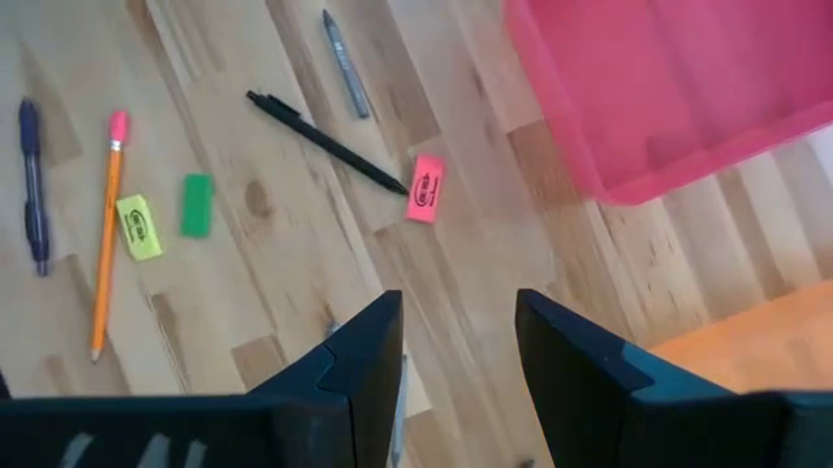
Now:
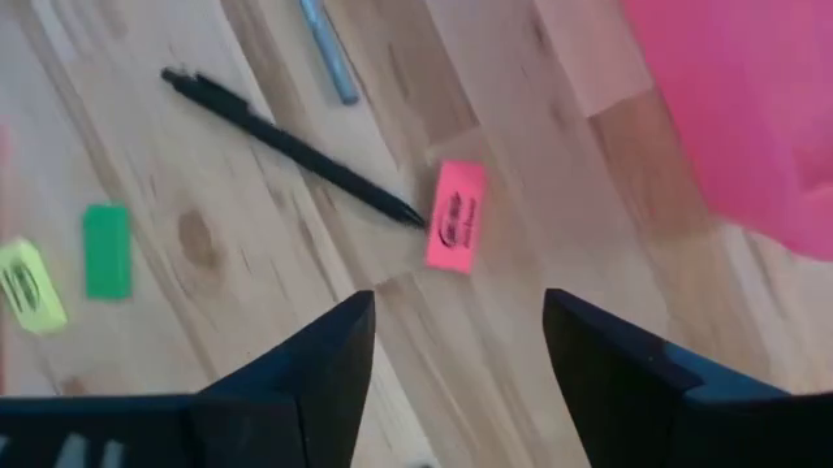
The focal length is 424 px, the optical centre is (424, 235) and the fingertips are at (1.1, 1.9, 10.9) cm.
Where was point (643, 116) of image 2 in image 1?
[538, 134]
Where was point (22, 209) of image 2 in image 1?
[139, 173]
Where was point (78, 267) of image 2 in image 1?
[175, 214]
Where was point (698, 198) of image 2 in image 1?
[570, 183]
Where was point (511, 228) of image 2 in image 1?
[459, 196]
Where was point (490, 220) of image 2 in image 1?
[446, 190]
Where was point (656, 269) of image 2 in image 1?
[546, 226]
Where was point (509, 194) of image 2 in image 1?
[458, 175]
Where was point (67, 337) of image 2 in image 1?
[161, 262]
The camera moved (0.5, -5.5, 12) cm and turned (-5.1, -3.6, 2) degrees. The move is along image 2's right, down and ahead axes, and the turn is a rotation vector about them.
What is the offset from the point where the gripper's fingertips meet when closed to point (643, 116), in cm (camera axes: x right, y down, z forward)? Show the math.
Same point in image 1: (538, 134)
Lens distortion: small
With the camera's turn undone = (538, 134) rotated by (5.1, 3.6, -2) degrees = (566, 86)
Shift in x = 566 - 643 = -77 px
Pixels from centre = 566 - 424 = 142 px
Depth = (focal length * move right - pixels from centre * move ahead) / shift = (424 * 0.5 - 142 * 12) / (-77) = (212 - 1704) / (-77) = -1492 / (-77) = 19.4 cm
Right of the camera = (x - centre x) * depth / focal length = (643 - 424) * 19.4 / 424 = 10.0 cm
Down from the camera = (y - centre y) * depth / focal length = (116 - 235) * 19.4 / 424 = -5.4 cm
Offset = (right, down, depth) - fingertips = (10.0, -5.4, 19.4) - (1.1, 1.9, 10.9) = (8.9, -7.3, 8.5) cm
Between the fingers? no
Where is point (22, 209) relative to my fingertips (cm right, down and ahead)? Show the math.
Same point in image 1: (139, 173)
Lens distortion: small
With the camera's turn undone = (139, 173) rotated by (5.1, 3.6, -2) degrees = (170, 146)
Shift in x = 170 - 22 = 148 px
Pixels from centre = 170 - 424 = -254 px
Depth = (focal length * move right - pixels from centre * move ahead) / shift = (424 * 0.5 - (-254) * 12) / 148 = (212 - (-3048)) / 148 = 3260 / 148 = 22.0 cm
Right of the camera ~ -21.2 cm
Down from the camera ~ -1.3 cm
Offset = (right, down, depth) - fingertips = (-21.2, -1.3, 22.0) - (1.1, 1.9, 10.9) = (-22.3, -3.2, 11.1) cm
Between the fingers? no
